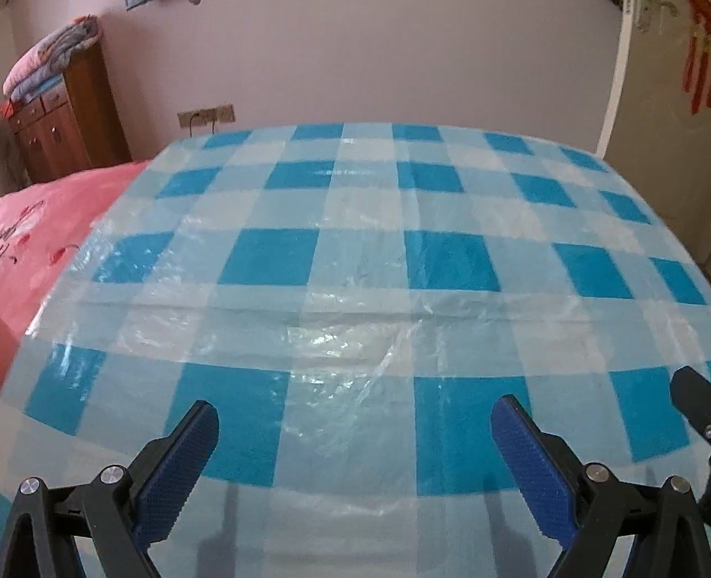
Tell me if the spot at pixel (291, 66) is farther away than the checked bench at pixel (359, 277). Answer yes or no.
yes
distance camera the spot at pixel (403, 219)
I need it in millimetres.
235 millimetres
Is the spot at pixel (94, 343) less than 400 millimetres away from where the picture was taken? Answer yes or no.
yes
